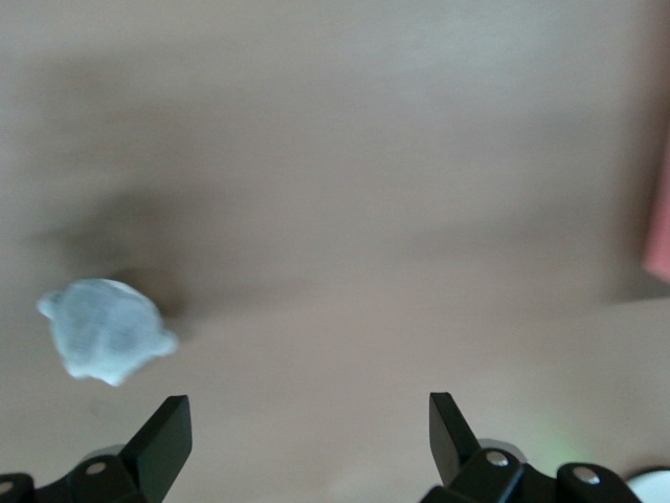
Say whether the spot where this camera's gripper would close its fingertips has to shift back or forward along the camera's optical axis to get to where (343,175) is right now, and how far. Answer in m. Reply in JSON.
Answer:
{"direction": "forward", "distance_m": 0.217}

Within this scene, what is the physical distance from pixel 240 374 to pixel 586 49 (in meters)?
0.465

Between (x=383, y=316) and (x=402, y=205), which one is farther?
(x=383, y=316)

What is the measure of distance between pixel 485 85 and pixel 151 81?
29.3 centimetres

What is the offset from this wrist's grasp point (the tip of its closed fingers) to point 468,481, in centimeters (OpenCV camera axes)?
(4.2, -0.6, -6.9)

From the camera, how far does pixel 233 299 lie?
408 millimetres

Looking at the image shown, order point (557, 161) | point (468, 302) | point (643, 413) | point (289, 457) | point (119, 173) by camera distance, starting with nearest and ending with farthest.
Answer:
point (119, 173) < point (557, 161) < point (468, 302) < point (289, 457) < point (643, 413)

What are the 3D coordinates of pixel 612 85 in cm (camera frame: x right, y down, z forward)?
(26.0, -15.8, 37.9)

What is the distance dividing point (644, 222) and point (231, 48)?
44.7 centimetres

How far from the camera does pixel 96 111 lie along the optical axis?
13.40 inches

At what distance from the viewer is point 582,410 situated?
1.649ft

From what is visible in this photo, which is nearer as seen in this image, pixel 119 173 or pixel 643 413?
pixel 119 173

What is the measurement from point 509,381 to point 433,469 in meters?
0.149

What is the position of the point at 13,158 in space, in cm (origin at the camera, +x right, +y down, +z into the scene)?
(-27.9, -8.1, 34.5)

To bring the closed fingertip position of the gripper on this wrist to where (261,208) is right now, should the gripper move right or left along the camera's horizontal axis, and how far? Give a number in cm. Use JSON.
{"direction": "left", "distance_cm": 6.1}

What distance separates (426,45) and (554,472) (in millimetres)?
545

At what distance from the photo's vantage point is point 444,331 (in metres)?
0.445

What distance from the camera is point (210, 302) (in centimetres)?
40.6

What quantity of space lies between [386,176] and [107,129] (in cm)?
25.0

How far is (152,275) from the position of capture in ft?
1.279

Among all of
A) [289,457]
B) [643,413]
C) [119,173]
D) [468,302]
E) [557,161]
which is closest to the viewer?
[119,173]

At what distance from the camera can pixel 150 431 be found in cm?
12.2

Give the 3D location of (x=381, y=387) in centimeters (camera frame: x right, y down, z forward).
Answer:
(5.0, 15.2, 46.0)

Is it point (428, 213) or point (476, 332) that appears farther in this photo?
point (476, 332)

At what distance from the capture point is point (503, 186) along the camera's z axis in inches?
15.72

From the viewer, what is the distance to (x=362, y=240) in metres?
0.403

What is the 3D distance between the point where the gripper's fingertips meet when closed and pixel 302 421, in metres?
0.330
